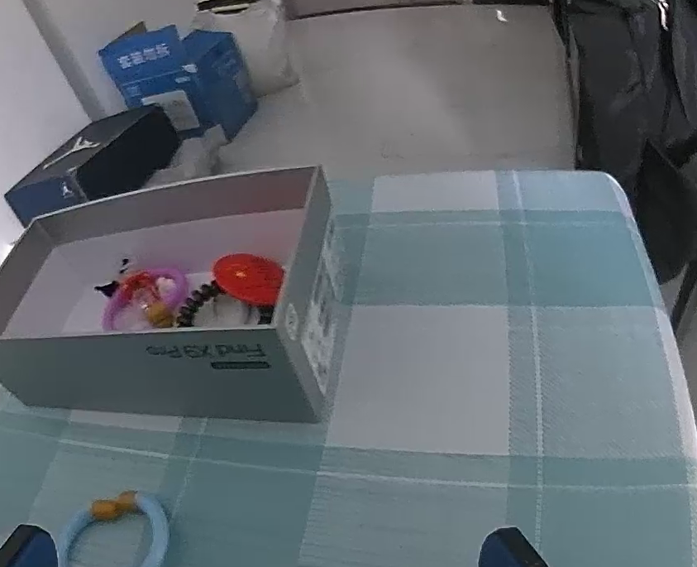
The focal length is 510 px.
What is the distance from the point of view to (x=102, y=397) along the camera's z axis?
21.8cm

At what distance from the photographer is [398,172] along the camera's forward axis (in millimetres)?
1102

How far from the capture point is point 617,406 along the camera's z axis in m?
0.182

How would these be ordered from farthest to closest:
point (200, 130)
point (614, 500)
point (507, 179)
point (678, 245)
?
1. point (200, 130)
2. point (678, 245)
3. point (507, 179)
4. point (614, 500)

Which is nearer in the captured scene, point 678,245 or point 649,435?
point 649,435

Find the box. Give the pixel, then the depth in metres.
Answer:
(166, 372), 0.190 metres

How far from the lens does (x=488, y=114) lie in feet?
4.050

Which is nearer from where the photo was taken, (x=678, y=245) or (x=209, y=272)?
(x=209, y=272)

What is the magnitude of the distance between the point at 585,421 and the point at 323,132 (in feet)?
3.988

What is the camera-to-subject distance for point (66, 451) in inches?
8.51

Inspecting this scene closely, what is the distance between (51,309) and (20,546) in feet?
0.764

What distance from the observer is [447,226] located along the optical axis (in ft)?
0.901

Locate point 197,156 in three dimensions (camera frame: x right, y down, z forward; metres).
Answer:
(-0.335, -0.300, 1.116)

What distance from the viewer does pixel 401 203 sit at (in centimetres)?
29.5

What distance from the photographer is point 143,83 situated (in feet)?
4.102

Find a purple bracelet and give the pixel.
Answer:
(146,298)

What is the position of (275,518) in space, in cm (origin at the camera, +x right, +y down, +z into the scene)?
(-2.6, 8.9, 17.8)

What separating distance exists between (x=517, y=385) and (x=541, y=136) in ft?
3.546

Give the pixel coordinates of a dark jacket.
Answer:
[663, 16]

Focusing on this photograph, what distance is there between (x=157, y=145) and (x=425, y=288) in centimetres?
100.0
